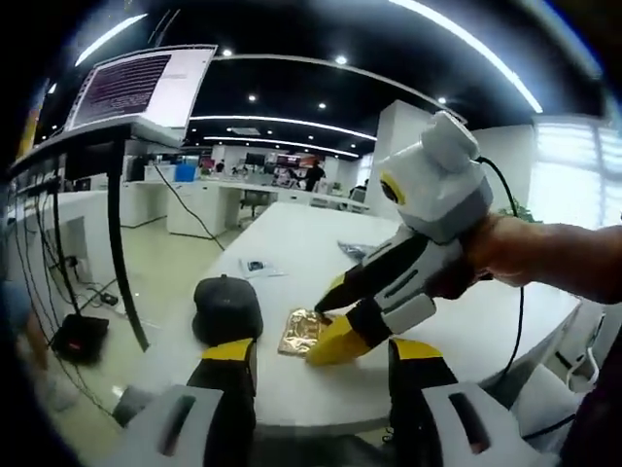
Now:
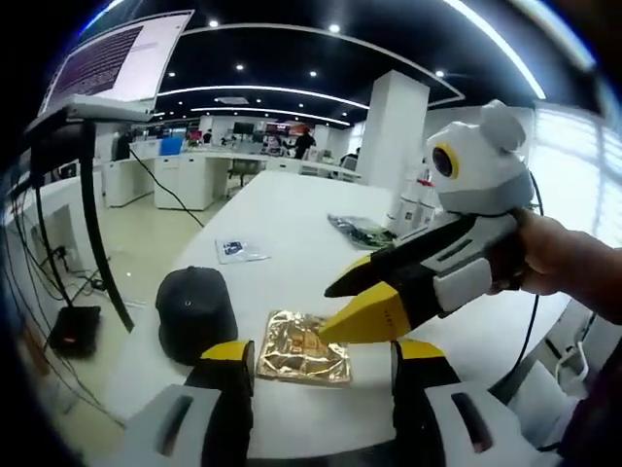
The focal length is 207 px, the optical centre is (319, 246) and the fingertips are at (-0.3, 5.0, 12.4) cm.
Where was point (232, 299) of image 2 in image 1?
[259, 302]
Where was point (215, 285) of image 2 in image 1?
[246, 290]
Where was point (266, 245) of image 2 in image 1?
[284, 265]
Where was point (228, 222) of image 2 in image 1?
[248, 245]
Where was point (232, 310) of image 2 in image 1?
[259, 310]
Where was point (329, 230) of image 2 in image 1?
[340, 254]
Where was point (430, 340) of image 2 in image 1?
[425, 339]
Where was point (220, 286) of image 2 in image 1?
[250, 291]
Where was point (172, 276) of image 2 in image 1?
[207, 281]
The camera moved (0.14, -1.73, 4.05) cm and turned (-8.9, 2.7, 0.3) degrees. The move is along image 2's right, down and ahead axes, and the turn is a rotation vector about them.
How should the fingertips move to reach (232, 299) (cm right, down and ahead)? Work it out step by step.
Match in image 1: (259, 302)
Lens distortion: small
With the camera's turn undone = (259, 302) rotated by (8.9, -2.7, -0.3) degrees = (250, 270)
Shift in y = 270 − 299 = -29 px
Pixels from centre = 270 − 246 = 24 px
Depth = (focal length × move down − pixels from centre × move ahead) ÷ shift = (207 × (-1.73) − 24 × 4.05) ÷ (-29) = (-358.11 − 97.2) ÷ (-29) = -455.31 ÷ (-29) = 15.7 cm
Right of the camera ≈ -7.2 cm
Down from the camera ≈ 4.3 cm
Offset = (right, down, depth) − fingertips = (-7.2, 4.3, 15.7) − (-0.3, 5.0, 12.4) = (-6.9, -0.7, 3.3) cm
Between the fingers? no
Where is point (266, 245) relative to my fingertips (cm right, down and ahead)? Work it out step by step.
Match in image 1: (284, 265)
Lens distortion: small
With the camera's turn undone = (284, 265) rotated by (8.9, -2.7, -0.3) degrees = (274, 233)
Shift in y = 233 − 245 = -12 px
Pixels from centre = 233 − 246 = -13 px
Depth = (focal length × move down − pixels from centre × move ahead) ÷ shift = (207 × (-1.73) − (-13) × 4.05) ÷ (-12) = (-358.11 − (-52.65)) ÷ (-12) = -305.46 ÷ (-12) = 25.5 cm
Right of the camera = (x − centre x) × depth ÷ focal length = (266 − 319) × 25.5 ÷ 207 = -6.5 cm
Down from the camera = (y − centre y) × depth ÷ focal length = (245 − 246) × 25.5 ÷ 207 = -0.1 cm
Offset = (right, down, depth) − fingertips = (-6.5, -0.1, 25.5) − (-0.3, 5.0, 12.4) = (-6.2, -5.1, 13.1) cm
Between the fingers? no
